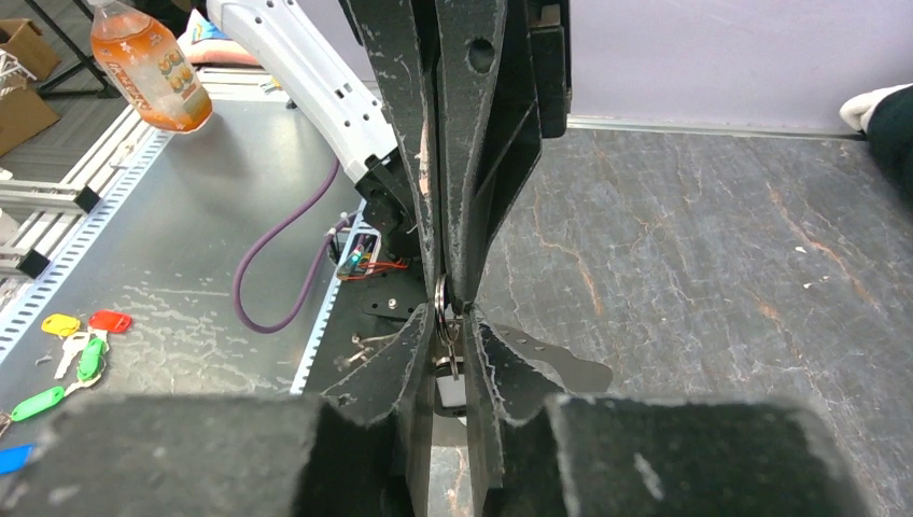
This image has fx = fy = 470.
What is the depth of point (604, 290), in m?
0.50
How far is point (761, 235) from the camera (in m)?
0.52
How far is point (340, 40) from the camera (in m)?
0.72
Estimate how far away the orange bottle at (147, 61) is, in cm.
64.5
